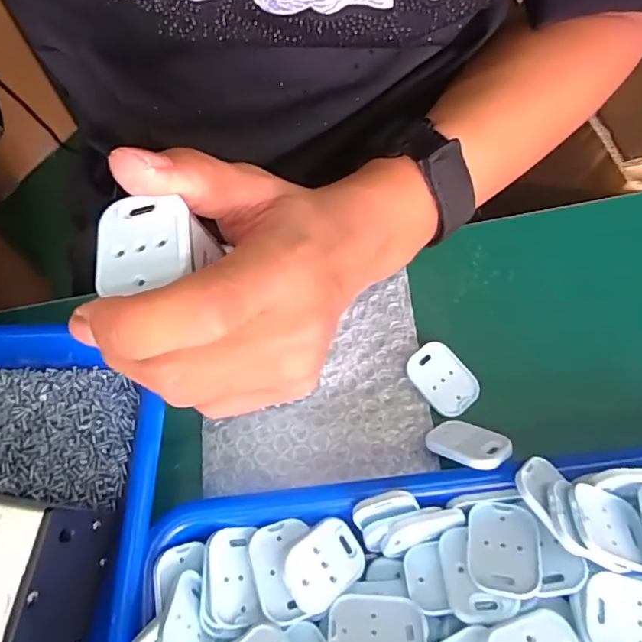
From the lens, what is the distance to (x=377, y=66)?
0.929 ft

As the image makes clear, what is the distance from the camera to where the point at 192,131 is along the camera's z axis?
30.6 centimetres

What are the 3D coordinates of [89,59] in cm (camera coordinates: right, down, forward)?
(-13.2, -14.9, 28.5)

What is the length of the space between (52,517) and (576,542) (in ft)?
0.674

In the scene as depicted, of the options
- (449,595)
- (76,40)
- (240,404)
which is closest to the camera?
(240,404)

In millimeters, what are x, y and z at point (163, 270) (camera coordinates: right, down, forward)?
(-48, -16, 157)

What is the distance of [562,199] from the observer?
0.409m

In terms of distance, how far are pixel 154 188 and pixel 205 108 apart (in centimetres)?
16.0

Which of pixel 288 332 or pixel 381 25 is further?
pixel 381 25

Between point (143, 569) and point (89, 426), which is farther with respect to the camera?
point (89, 426)

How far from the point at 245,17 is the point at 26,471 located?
24.9cm

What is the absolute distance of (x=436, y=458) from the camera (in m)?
0.284

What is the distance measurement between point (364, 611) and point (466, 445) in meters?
0.090

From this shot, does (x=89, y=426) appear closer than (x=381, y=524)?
No

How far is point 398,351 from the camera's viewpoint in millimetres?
305

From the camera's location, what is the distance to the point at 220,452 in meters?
0.282

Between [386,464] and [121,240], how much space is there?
184 millimetres

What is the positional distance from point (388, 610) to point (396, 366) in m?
0.121

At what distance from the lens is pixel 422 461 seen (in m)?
0.283

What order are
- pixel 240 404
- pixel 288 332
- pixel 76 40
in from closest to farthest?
pixel 288 332
pixel 240 404
pixel 76 40

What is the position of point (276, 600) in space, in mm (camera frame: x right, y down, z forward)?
(-20, 123, 239)

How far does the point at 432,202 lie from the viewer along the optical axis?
25.5cm

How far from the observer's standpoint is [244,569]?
249mm
